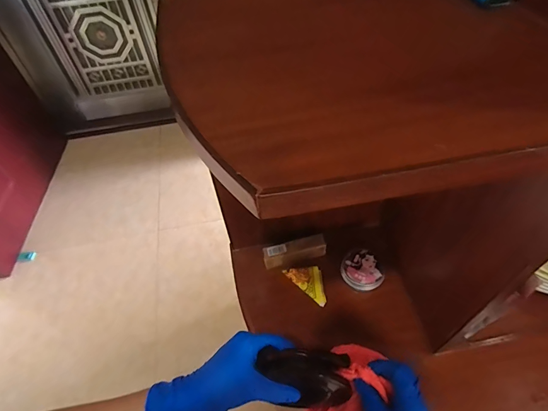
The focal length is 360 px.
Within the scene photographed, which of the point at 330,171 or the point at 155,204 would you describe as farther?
the point at 155,204

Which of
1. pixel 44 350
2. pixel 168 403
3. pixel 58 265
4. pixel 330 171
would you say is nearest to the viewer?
pixel 330 171

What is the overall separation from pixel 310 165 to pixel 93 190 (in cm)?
190.2

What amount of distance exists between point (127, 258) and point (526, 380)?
1.535m

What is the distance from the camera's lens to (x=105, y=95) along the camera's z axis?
2.147 metres

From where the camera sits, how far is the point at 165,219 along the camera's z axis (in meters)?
1.778

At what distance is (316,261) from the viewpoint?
2.009ft

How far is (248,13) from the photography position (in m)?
0.324

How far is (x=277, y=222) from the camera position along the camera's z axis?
2.055ft

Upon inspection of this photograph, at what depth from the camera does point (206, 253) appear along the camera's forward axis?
1.665 meters

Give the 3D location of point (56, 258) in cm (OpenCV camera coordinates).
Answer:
(-102.0, 24.7, 167.1)

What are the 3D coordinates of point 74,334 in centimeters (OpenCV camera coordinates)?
(-84.8, 54.8, 151.3)

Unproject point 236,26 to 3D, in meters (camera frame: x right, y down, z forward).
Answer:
(-0.035, -0.165, 0.328)

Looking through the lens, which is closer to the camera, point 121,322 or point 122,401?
point 122,401

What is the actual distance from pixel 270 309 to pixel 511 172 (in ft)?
1.514

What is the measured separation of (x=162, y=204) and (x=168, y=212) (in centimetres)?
5.3

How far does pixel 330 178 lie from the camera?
0.170 m

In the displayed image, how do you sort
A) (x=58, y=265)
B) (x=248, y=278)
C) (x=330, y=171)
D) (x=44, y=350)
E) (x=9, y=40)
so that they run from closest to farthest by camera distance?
1. (x=330, y=171)
2. (x=248, y=278)
3. (x=44, y=350)
4. (x=58, y=265)
5. (x=9, y=40)

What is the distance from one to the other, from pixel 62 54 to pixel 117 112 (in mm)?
439

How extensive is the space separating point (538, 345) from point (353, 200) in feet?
1.785

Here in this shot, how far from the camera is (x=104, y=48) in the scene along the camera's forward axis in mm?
1946

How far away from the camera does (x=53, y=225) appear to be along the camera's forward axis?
1.750 meters

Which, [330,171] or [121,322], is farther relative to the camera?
[121,322]
